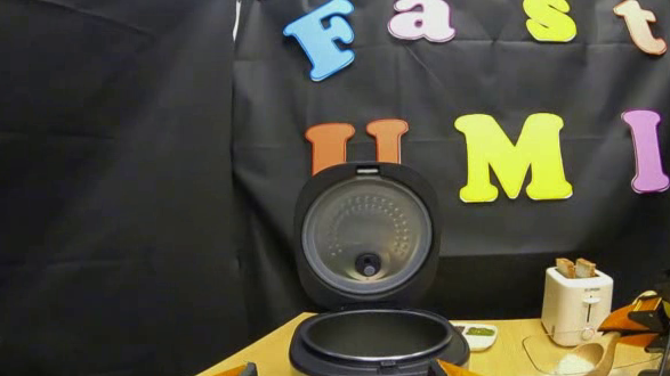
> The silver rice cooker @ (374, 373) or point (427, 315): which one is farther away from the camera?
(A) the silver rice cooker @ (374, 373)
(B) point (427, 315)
B
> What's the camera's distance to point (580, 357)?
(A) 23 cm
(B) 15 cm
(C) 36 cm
C
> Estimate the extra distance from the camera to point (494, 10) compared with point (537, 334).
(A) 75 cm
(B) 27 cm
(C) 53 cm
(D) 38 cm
D
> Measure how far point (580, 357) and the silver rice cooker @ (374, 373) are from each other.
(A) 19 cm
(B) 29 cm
B
